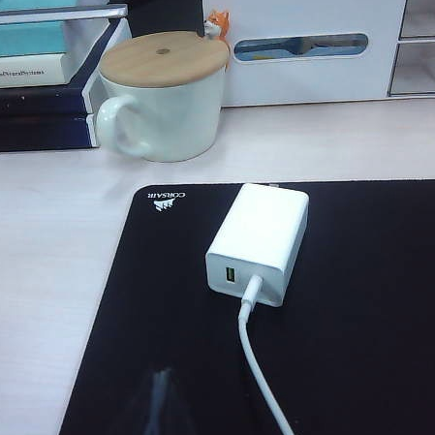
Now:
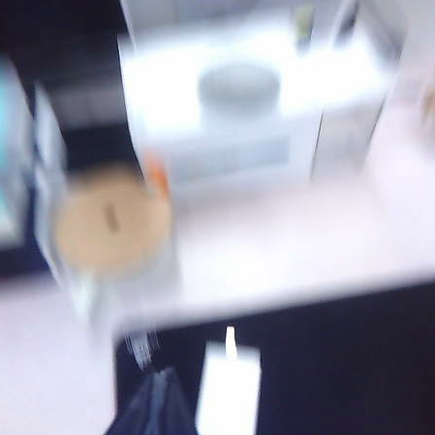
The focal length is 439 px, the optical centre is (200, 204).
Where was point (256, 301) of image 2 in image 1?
[307, 177]
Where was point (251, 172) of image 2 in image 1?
[318, 71]
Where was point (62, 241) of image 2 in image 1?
[105, 61]
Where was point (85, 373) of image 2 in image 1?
[90, 210]
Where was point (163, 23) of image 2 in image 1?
out of view
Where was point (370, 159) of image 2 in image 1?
out of view
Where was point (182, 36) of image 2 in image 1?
out of view
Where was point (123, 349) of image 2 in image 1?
[140, 195]
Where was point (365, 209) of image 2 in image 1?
out of view
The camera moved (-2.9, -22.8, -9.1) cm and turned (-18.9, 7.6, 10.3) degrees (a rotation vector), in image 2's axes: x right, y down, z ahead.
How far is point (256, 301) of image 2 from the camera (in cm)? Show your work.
In image 1: (307, 177)
Lens distortion: small
With the camera's turn undone = (307, 177) rotated by (18.9, -7.6, -10.3) degrees = (233, 11)
Parallax in y = 11 - 301 = -290 px
Pixels from centre = 11 - 204 = -193 px
Depth = (focal length * move down - pixels from centre * move ahead) / parallax = (439 * (-22.8) - (-193) * (-9.1)) / (-290) = (-10009.2 - 1756.3) / (-290) = -11765.5 / (-290) = 40.6 cm
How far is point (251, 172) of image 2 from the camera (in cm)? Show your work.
In image 1: (318, 71)
Lens distortion: small
With the camera's turn undone = (318, 71) rotated by (18.9, -7.6, -10.3) degrees = (229, -123)
Parallax in y = -123 - 172 = -295 px
Pixels from centre = -123 - 204 = -327 px
Depth = (focal length * move down - pixels from centre * move ahead) / parallax = (439 * (-22.8) - (-327) * (-9.1)) / (-295) = (-10009.2 - 2975.7) / (-295) = -12984.9 / (-295) = 44.0 cm
